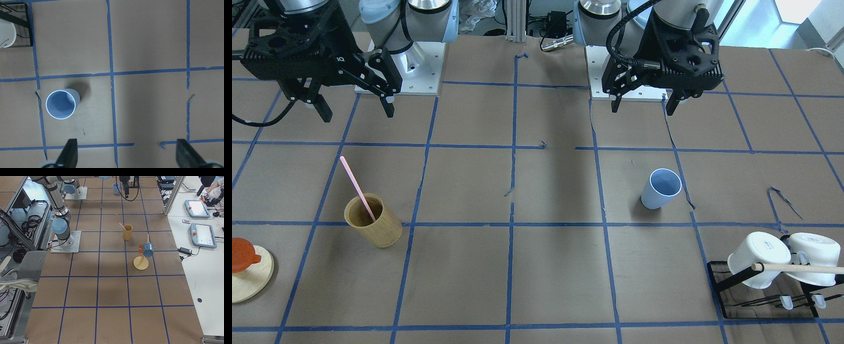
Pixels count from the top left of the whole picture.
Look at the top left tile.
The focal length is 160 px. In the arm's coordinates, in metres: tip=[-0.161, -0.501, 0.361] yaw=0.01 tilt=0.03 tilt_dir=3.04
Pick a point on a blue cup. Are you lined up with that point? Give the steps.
Blue cup: at (62, 104)
Spot straight below the gripper: (119, 90)
Gap right in the image ~ -0.181 m
Gap up in the image ~ -0.039 m
Image right, in the arm's axes = (cos(yaw), sin(yaw)) = (cos(0.01), sin(0.01)) = (1.000, 0.010)
Image up, in the arm's axes = (-sin(yaw), cos(yaw)) = (-0.010, 1.000)
Move = gap right * image right + gap up * image up = -0.181 * (1.000, 0.010) + (-0.039) * (-0.010, 1.000) = (-0.181, -0.041) m
New position = tip + move = (-0.161, -0.501) + (-0.181, -0.041) = (-0.342, -0.542) m
Distance to move = sqrt((-0.181)**2 + (-0.041)**2) = 0.186 m
Lined up (within 0.02 m)? 0.186 >= 0.02, so no
